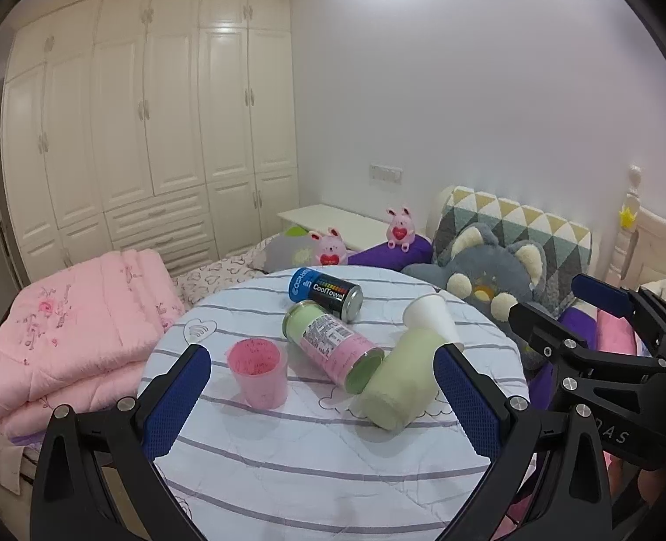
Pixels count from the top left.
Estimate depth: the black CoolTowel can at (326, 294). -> It's about 0.410 m away.
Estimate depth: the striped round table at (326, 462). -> It's about 0.220 m away.
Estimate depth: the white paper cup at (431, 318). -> It's about 0.337 m away.
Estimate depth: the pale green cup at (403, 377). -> It's about 0.247 m away.
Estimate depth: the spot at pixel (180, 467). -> It's about 0.192 m away.
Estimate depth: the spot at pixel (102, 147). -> It's about 1.115 m away.
